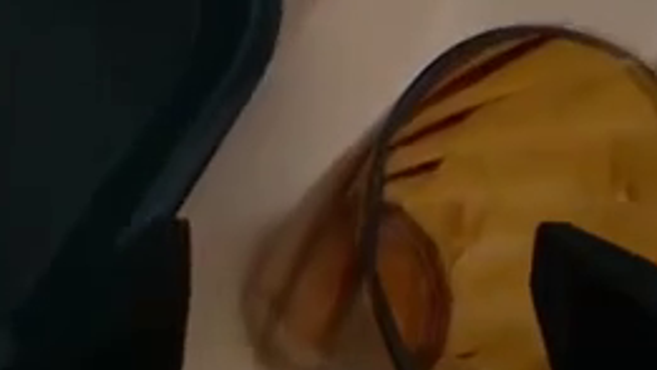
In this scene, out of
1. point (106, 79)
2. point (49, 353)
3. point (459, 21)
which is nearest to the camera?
point (49, 353)

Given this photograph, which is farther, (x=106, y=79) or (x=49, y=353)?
(x=106, y=79)

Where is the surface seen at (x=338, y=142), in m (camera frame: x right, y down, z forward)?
(0.003, -0.014, 0.261)

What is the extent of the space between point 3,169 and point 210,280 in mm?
65

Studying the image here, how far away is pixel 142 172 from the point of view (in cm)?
22.3

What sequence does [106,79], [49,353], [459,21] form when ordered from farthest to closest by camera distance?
[459,21]
[106,79]
[49,353]

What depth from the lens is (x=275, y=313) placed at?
9.50 inches

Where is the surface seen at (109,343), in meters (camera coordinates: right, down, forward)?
(-0.019, 0.014, 0.072)

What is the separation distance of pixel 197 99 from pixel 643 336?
0.17m

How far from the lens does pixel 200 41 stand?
0.24 meters

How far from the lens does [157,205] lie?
0.21 meters

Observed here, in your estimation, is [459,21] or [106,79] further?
[459,21]

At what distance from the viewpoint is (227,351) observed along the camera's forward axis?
9.24 inches

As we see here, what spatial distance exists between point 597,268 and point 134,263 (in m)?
0.05

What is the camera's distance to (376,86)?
27.1cm

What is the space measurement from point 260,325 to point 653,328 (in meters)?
0.17

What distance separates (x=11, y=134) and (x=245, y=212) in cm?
7.0

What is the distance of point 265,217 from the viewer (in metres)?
0.25

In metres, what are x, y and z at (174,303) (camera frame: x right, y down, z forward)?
(-0.018, 0.014, 0.096)

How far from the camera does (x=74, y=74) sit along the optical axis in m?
0.23

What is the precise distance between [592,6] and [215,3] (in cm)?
15.4

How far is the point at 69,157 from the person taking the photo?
22.3cm
